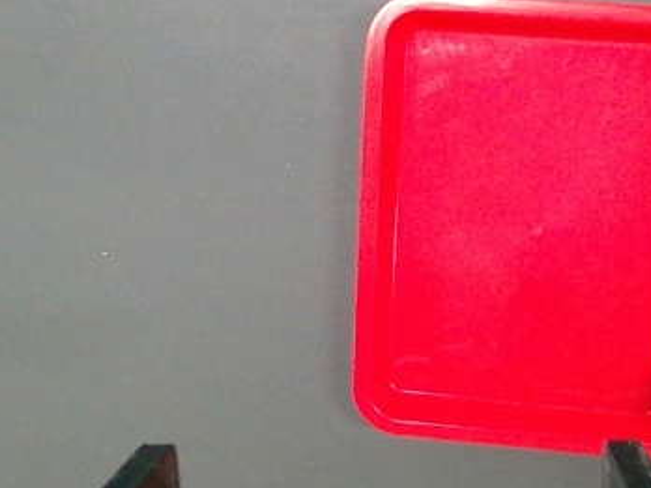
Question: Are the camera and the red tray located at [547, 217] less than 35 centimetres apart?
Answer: No.

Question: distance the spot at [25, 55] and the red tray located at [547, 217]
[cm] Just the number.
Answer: 42.1

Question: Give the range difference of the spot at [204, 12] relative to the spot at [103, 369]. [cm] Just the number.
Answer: -8.8

